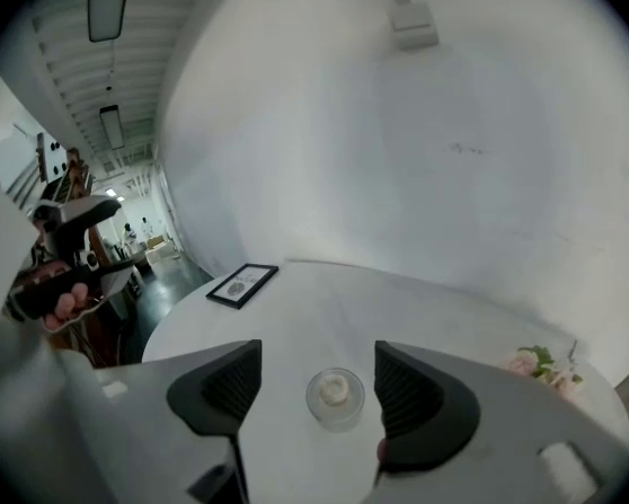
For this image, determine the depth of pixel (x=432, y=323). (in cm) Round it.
28 cm
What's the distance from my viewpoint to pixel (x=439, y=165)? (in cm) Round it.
27 cm
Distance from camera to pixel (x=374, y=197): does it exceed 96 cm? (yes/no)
no
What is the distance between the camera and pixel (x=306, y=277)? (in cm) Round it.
51 cm
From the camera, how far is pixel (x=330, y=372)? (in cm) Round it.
24 cm
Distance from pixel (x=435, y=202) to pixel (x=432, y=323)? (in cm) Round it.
25 cm
